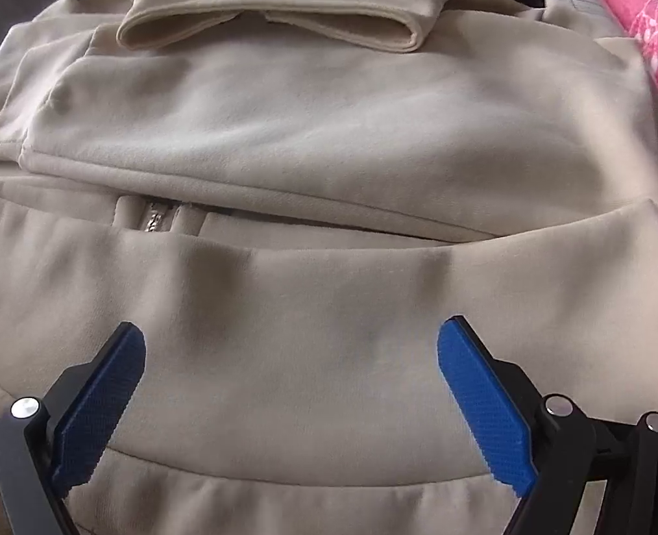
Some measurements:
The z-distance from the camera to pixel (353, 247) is 15.5 centimetres.
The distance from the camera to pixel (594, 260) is 13.4 centimetres.
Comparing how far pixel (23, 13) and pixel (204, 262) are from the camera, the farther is pixel (23, 13).
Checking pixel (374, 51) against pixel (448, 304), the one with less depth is pixel (448, 304).
